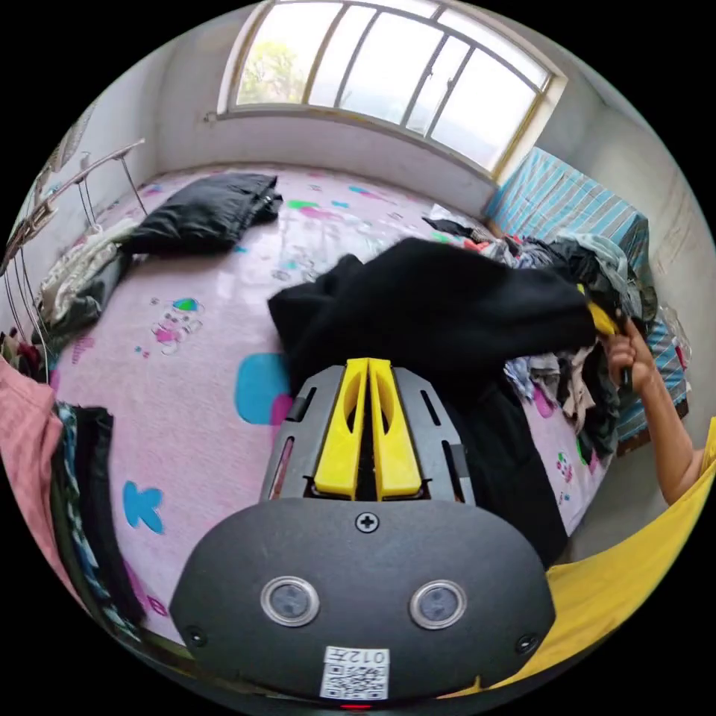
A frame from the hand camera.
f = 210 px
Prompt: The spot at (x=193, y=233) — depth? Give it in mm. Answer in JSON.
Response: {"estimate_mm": 317}

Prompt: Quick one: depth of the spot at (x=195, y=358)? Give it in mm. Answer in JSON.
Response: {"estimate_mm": 264}

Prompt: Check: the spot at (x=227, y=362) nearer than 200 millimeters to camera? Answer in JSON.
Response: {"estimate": false}

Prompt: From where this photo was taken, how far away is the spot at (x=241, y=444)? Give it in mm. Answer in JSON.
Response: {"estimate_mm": 232}

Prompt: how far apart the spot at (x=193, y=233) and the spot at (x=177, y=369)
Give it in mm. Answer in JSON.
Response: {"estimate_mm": 314}

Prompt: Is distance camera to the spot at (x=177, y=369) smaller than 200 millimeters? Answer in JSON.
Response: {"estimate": false}

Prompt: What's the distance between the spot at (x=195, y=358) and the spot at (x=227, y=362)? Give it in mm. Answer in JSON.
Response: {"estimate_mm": 57}

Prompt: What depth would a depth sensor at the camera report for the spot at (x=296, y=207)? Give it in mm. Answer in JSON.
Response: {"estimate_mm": 604}

